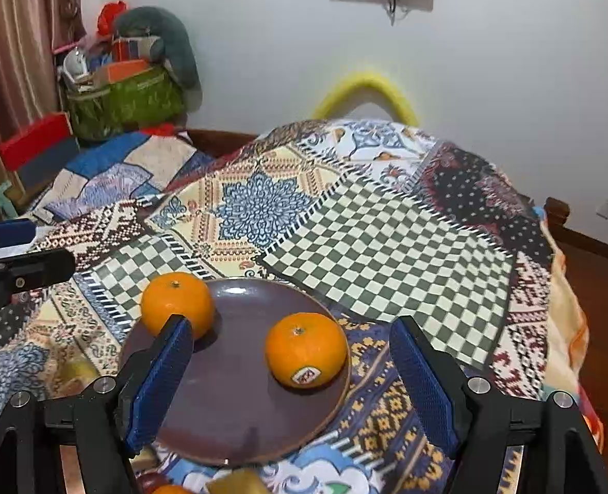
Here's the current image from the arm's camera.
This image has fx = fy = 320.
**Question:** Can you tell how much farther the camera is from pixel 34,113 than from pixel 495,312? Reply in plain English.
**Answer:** Pixel 34,113 is 83.0cm farther back.

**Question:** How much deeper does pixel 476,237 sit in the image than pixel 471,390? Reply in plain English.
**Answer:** About 30.3cm further away.

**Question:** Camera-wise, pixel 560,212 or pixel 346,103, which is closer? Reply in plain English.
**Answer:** Closer: pixel 560,212

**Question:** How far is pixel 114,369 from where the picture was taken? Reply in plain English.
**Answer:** 23.5cm.

